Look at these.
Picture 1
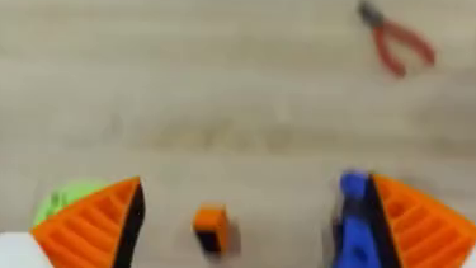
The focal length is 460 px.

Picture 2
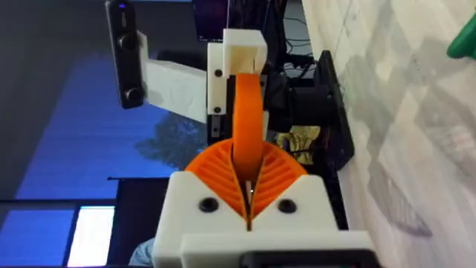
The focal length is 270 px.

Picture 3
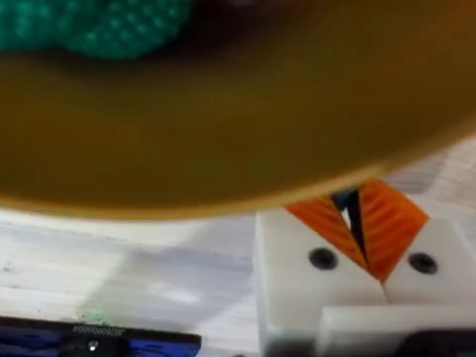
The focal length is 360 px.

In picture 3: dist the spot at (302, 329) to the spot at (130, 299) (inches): 8
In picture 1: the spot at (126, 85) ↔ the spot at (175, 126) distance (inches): 4
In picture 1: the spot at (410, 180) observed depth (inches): 19
